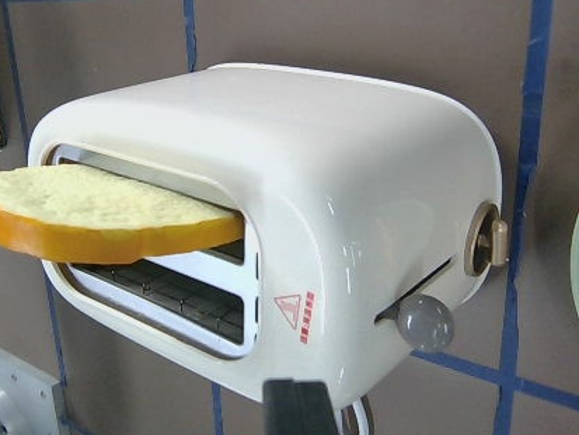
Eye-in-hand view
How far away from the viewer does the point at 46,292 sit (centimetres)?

71.7 centimetres

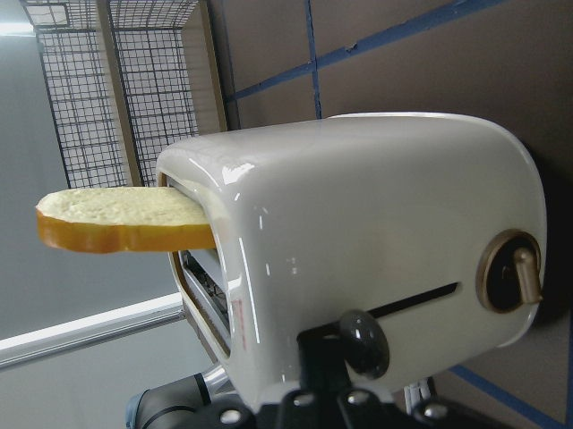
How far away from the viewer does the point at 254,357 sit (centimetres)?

15.9 centimetres

